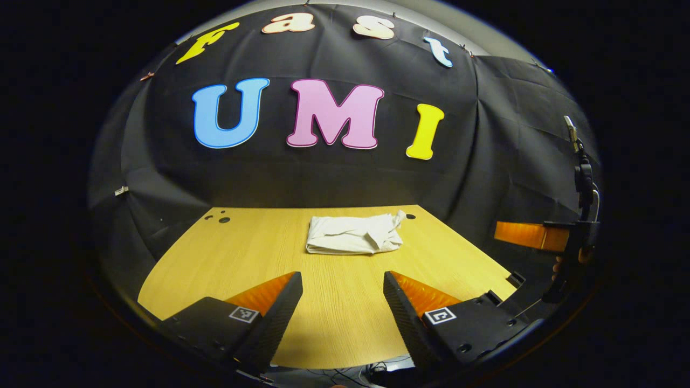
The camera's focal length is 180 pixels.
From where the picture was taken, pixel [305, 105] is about 52 centimetres away.
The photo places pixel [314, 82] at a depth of 48 centimetres.
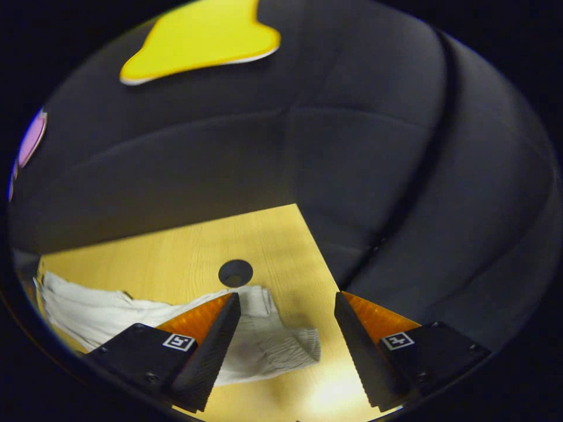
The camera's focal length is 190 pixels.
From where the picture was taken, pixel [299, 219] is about 36 centimetres away.
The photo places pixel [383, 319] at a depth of 8 centimetres.
